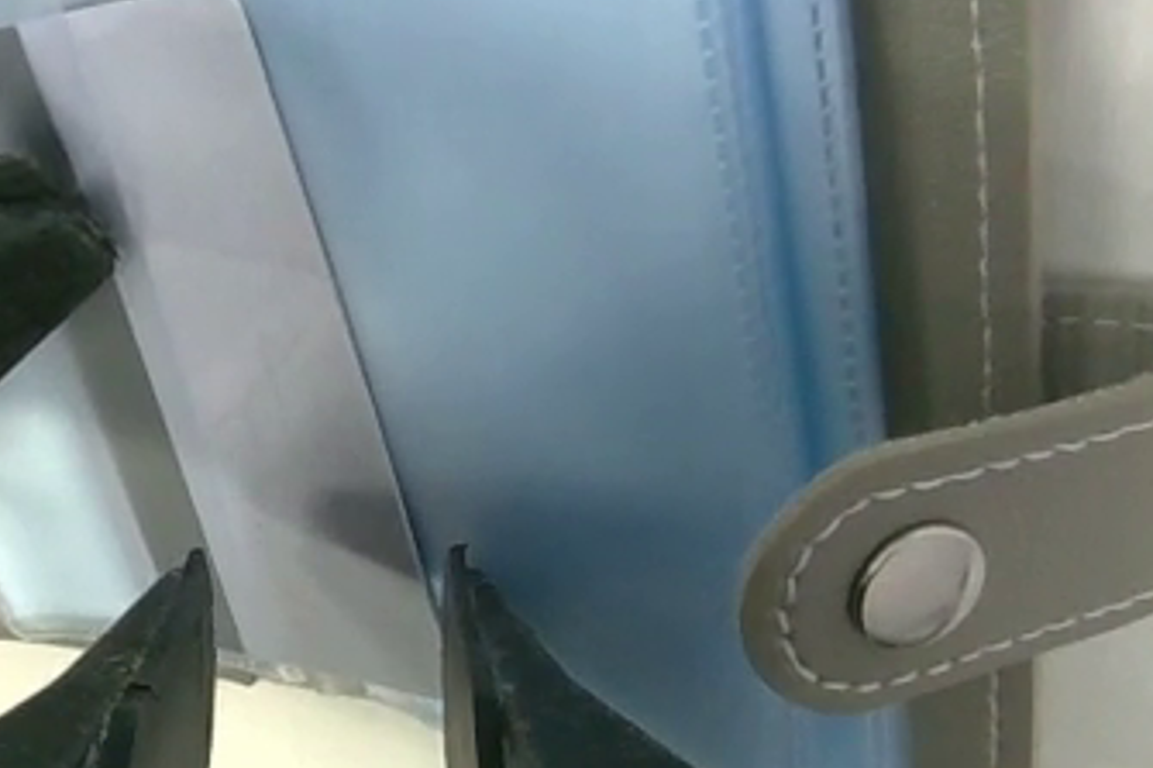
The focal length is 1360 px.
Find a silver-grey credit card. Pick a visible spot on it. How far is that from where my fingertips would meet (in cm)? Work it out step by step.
Where the fingertips would meet: at (325, 599), depth: about 14.9 cm
Silver-grey credit card: at (218, 242), depth: about 14.7 cm
Forward = object depth - fingertip depth = 14.7 - 14.9 = -0.2 cm
Right of the fingertips: about -1.2 cm
Down from the fingertips: about -3.9 cm
Straight-line distance = sqrt(forward^2 + right^2 + down^2) = sqrt((-0.2)^2 + (-1.2)^2 + (-3.9)^2) = 4.1 cm
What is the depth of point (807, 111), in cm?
10.3
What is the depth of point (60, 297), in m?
0.15
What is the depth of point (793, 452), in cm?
11.7
